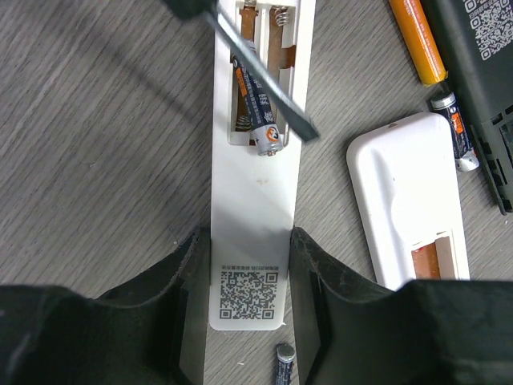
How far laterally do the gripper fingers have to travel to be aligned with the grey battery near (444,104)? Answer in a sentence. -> For the fingers to line up with the grey battery near (444,104), the hand should shift 9.1 cm to the right.
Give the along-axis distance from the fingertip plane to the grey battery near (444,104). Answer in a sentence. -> Along the gripper's pointing direction, the grey battery near (444,104) lies ahead of the fingertips by 4.3 cm.
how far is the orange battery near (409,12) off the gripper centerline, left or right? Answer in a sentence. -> The lateral offset of the orange battery near (409,12) from the gripper fingertips is 6.8 cm to the right.
